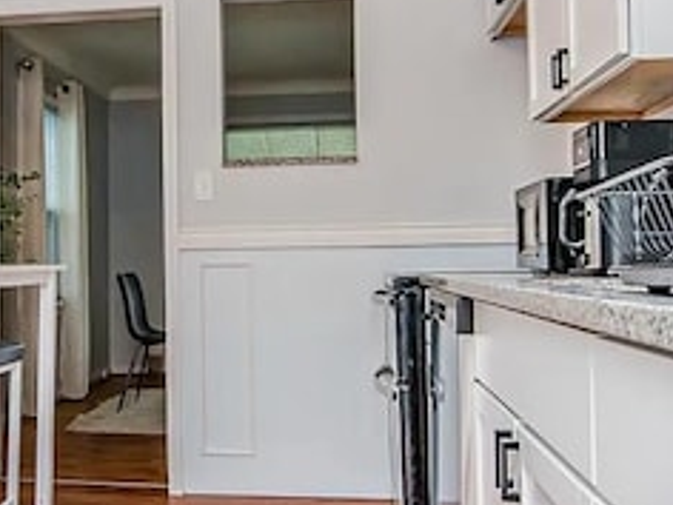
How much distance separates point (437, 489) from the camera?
7.93 feet

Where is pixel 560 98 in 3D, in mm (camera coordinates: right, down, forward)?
(566, -406, 2729)

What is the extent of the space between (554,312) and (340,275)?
103 inches

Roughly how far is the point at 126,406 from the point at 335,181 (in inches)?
110

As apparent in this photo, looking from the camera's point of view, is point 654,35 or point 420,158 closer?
point 654,35

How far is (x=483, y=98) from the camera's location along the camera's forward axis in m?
3.80

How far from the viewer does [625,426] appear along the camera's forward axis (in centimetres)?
98

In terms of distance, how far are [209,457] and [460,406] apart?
6.29 feet

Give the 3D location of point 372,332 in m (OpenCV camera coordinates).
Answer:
(0.12, 0.30, 3.77)

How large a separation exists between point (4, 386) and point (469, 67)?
2.34 m

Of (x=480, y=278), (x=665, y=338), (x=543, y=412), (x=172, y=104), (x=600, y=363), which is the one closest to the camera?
(x=665, y=338)

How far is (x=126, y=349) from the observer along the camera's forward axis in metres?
7.73

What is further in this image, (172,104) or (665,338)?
(172,104)

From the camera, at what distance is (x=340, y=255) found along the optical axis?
379 centimetres

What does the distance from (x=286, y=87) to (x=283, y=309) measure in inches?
147

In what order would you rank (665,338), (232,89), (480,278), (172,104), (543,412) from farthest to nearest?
(232,89)
(172,104)
(480,278)
(543,412)
(665,338)

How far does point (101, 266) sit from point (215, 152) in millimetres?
3938

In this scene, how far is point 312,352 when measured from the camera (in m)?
3.78

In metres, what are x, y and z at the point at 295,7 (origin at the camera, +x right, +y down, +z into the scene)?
(-0.22, -1.21, 4.82)

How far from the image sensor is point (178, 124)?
3.75 metres

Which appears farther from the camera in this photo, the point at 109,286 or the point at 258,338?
the point at 109,286

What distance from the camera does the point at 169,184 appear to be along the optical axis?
12.3ft

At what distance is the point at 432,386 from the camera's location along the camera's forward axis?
93.4 inches
